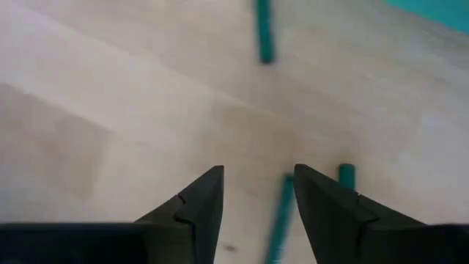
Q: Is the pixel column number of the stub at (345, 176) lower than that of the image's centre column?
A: no
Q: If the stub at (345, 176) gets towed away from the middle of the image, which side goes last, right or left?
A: left
